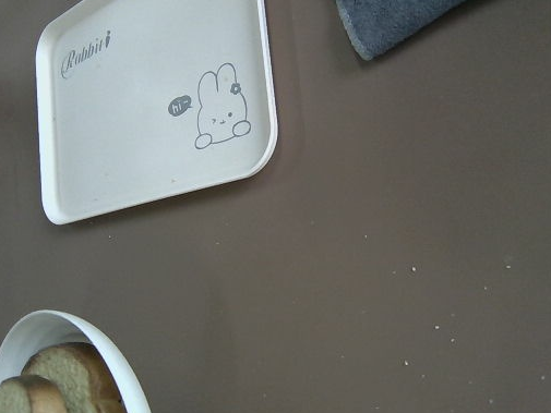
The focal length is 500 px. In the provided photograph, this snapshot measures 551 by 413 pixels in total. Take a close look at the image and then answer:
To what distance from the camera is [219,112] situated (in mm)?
410

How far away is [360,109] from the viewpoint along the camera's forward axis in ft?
1.11

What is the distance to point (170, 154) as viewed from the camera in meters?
0.44

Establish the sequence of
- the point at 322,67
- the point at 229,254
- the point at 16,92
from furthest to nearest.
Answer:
the point at 16,92 → the point at 229,254 → the point at 322,67

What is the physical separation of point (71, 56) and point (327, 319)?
0.40 metres

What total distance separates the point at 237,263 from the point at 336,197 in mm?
101

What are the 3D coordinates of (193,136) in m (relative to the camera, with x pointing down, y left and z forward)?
(-0.059, 0.069, 0.426)

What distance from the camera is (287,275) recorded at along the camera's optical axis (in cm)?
36.7

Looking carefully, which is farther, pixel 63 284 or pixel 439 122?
pixel 63 284

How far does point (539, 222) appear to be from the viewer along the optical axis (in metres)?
0.27

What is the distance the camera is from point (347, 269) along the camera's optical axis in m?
0.34

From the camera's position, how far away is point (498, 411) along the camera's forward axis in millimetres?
280

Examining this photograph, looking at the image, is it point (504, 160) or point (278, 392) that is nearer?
point (504, 160)

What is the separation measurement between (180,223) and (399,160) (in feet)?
0.66

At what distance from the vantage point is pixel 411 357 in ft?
1.02

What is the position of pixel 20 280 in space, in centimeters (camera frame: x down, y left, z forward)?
(8.6, 29.5, 58.3)

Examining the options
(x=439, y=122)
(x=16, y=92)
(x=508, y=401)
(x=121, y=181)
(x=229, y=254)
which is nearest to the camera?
(x=508, y=401)

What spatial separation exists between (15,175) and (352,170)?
444 mm

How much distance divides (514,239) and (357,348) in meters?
0.12

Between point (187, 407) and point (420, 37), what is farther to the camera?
point (187, 407)

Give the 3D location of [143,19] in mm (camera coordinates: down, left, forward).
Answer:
(-175, 123, 471)

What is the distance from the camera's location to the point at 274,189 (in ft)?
1.24

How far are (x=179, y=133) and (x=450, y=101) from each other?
0.756 feet
